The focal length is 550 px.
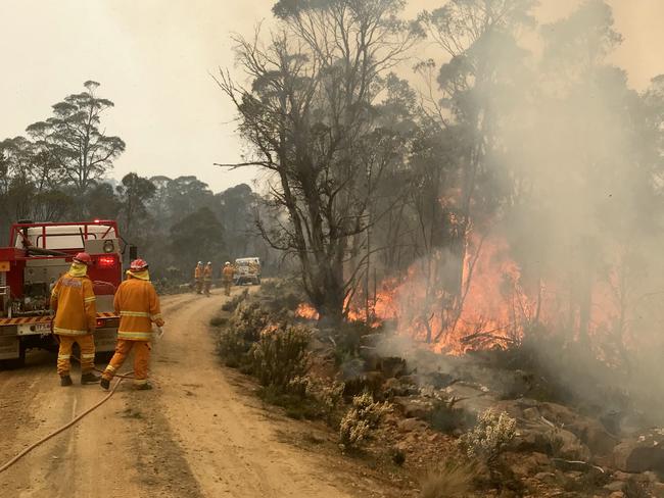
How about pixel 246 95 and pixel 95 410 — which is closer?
pixel 95 410

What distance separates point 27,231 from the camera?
1073 centimetres

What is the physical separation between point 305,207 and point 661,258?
1068cm

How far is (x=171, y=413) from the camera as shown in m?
6.73

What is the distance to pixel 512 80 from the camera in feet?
78.5

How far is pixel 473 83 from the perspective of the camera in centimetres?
2464

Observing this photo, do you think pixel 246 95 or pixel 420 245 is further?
pixel 420 245

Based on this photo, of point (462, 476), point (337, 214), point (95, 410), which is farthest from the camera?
point (337, 214)

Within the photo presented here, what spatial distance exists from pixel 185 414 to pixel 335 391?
102 inches

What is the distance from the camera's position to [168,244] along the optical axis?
165 feet

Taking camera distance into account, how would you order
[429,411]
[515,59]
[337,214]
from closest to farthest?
[429,411] < [337,214] < [515,59]

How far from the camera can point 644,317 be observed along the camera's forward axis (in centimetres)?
1616

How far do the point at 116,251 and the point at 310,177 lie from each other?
7271mm

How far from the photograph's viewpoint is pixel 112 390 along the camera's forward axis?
293 inches

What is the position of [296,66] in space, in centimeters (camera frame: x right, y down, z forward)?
(-112, -581, 1766)

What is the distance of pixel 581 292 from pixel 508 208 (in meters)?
6.37

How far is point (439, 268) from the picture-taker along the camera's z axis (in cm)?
2272

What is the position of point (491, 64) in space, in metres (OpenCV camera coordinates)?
(6.83, -7.88, 23.69)

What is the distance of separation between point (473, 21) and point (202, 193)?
1972 inches

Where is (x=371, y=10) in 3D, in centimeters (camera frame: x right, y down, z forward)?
(143, -866, 2014)

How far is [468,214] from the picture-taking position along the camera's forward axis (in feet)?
74.4

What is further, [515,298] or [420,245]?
[420,245]

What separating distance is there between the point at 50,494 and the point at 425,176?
1878 cm
